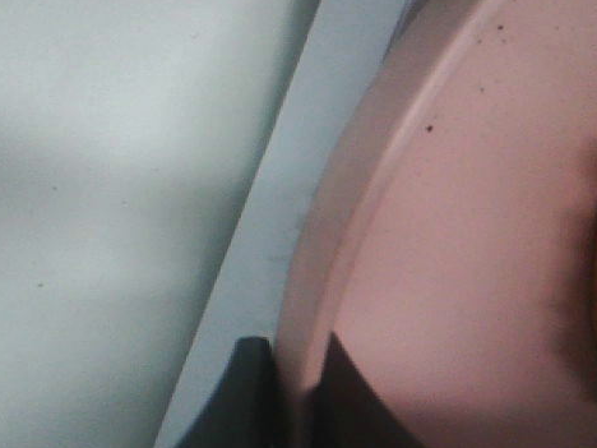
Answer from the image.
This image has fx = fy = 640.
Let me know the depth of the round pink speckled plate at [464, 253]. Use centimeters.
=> 13.7 centimeters
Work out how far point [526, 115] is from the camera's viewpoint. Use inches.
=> 5.1 inches
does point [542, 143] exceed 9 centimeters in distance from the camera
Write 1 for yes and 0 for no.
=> 1
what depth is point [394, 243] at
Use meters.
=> 0.126 meters
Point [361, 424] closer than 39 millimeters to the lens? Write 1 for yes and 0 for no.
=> 0
